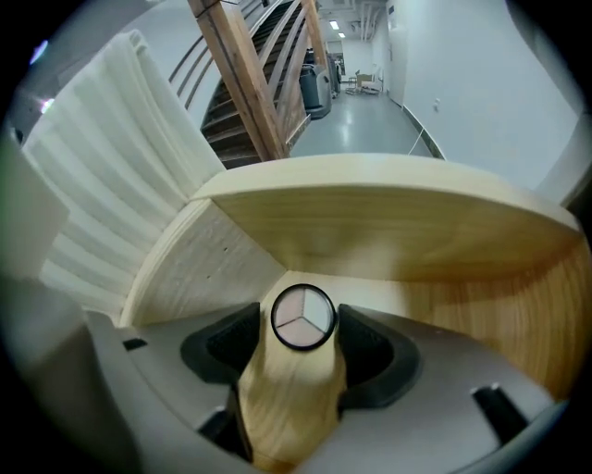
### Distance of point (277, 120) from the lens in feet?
Its depth is about 2.4 ft.

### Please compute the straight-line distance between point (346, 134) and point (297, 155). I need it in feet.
Estimated: 1.9 ft.

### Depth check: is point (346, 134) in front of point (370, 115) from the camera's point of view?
yes

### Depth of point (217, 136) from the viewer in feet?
Somewhere near 4.2 ft.

